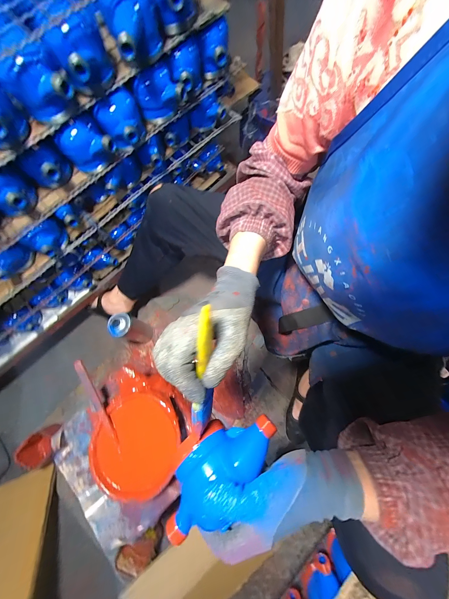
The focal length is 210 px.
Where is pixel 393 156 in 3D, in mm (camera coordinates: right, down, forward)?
(116, -99, 146)

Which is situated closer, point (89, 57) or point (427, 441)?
point (427, 441)

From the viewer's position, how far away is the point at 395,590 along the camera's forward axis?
0.742 feet

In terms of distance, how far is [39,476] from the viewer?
0.610 meters

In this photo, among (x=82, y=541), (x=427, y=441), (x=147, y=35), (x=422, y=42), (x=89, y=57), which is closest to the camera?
(x=422, y=42)

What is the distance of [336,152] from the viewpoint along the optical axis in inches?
8.29

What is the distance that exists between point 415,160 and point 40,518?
0.974 meters

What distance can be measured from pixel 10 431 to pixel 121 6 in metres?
1.060

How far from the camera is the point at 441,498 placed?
176 millimetres

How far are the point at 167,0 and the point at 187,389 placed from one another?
57.1cm

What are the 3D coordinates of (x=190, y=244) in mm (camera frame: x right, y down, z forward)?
(-76, -122, 476)

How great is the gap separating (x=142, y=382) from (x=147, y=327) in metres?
0.267

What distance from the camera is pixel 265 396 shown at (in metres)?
0.667

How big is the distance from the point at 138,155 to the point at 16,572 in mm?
981

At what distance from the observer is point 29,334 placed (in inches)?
24.95

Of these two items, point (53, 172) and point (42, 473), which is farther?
point (42, 473)

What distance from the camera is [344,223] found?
7.40 inches

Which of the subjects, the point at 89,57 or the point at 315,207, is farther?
the point at 89,57

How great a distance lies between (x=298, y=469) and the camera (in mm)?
215

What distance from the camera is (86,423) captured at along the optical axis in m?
0.445

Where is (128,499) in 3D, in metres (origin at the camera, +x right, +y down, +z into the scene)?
(-0.176, 0.368, 0.390)

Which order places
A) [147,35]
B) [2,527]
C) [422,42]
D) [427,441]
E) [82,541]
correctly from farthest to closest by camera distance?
[82,541], [2,527], [147,35], [427,441], [422,42]

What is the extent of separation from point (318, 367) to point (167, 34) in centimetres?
65.2
